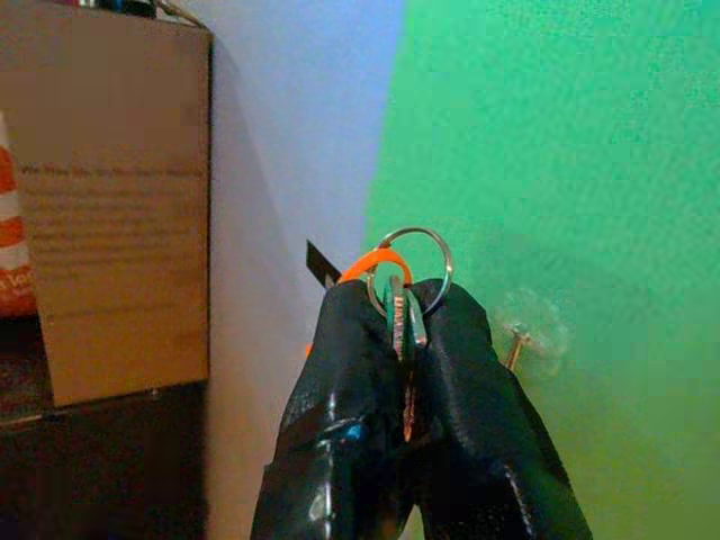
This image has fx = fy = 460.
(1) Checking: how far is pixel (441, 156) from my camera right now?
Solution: About 15.8 cm
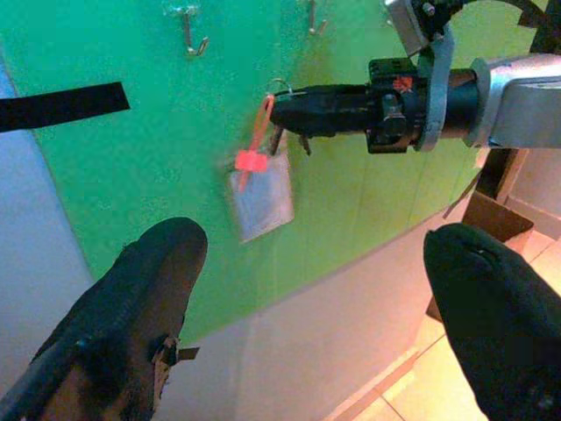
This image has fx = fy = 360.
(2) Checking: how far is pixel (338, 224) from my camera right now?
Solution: About 44.2 cm
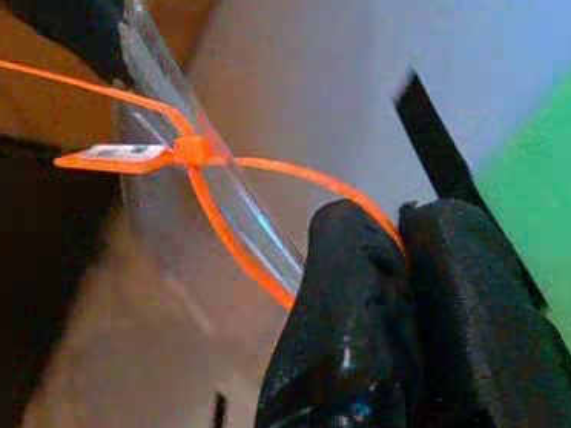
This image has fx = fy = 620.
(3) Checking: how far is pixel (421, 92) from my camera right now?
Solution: About 25.1 cm
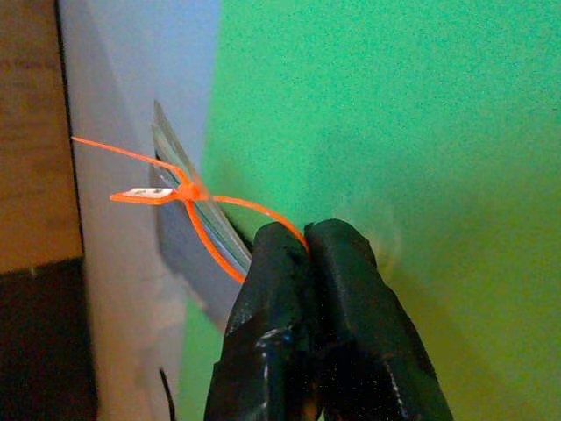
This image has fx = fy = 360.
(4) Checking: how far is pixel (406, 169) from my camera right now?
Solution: About 9.2 cm
